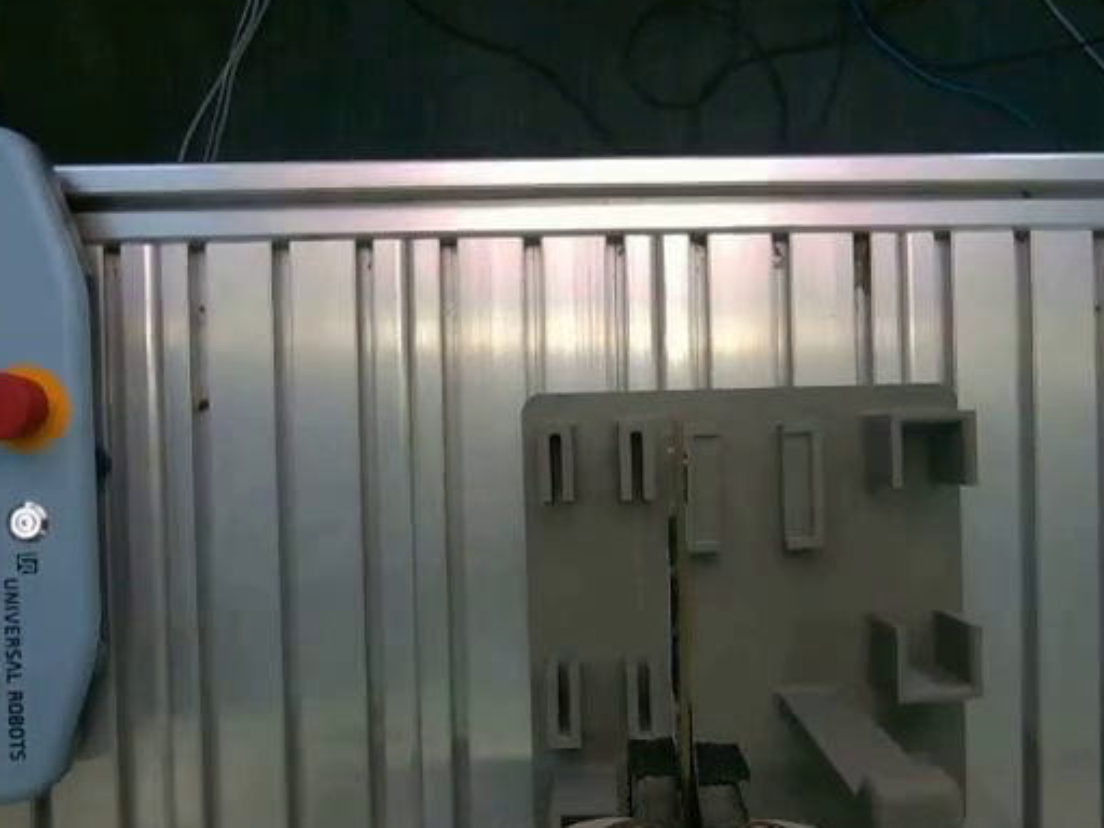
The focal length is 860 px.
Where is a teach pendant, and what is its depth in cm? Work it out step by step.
Pixel: (16, 546)
Edge pixels: (21, 139), (21, 798)
Span in the image = 798 - 139 = 659 px
Actual span ~ 28.8 cm
Depth = focal length * actual span / span in the image = 860 * 28.8 / 659 = 37.6 cm
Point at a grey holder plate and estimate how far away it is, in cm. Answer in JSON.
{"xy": [747, 591], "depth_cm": 40.2}
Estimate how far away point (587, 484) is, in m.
0.401
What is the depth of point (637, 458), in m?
0.390
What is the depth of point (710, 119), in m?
1.231
